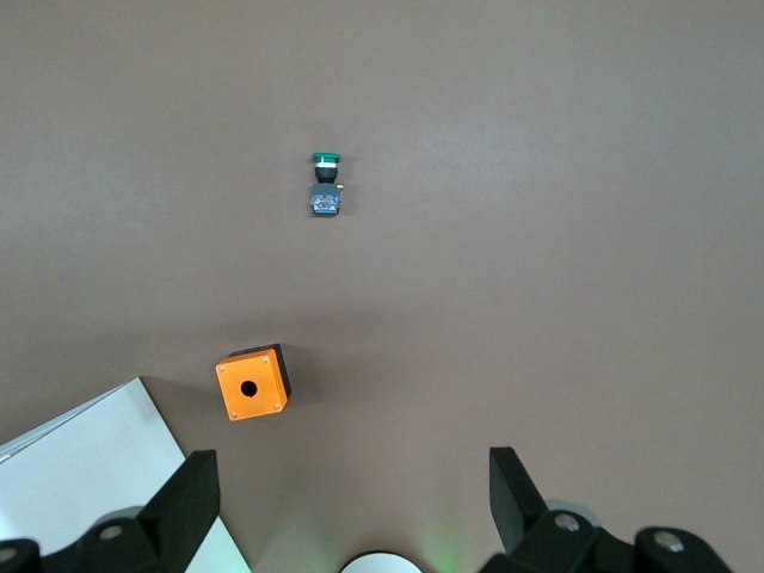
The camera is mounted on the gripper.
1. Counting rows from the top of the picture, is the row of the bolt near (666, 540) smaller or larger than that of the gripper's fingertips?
Larger.
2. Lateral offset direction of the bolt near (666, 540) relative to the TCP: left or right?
Right.
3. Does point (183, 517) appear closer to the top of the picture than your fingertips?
No.
